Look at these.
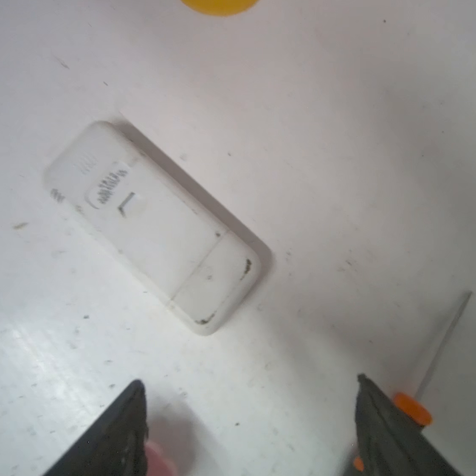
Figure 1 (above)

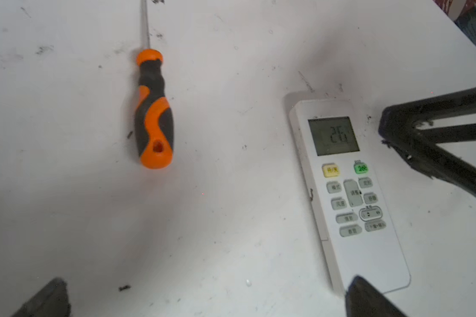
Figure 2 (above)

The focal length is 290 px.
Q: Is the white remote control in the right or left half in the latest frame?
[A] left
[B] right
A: B
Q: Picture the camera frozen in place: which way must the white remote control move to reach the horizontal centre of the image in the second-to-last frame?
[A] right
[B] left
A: A
